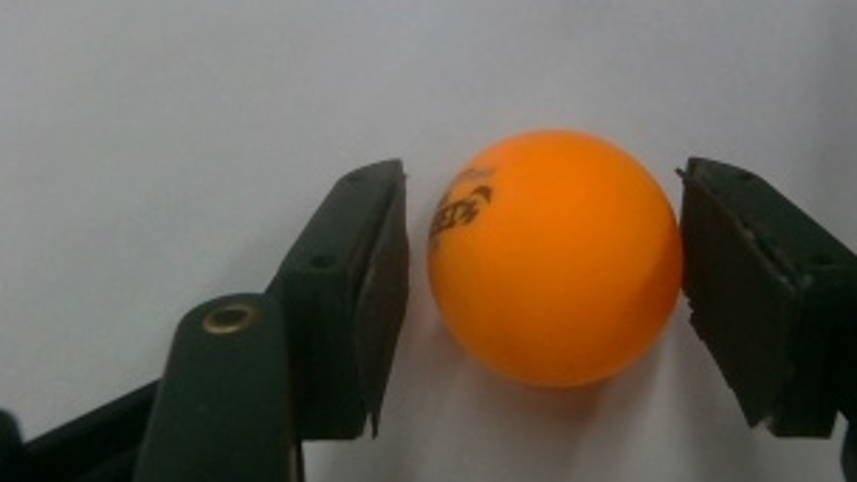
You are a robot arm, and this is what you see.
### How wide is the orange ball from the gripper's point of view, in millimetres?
32

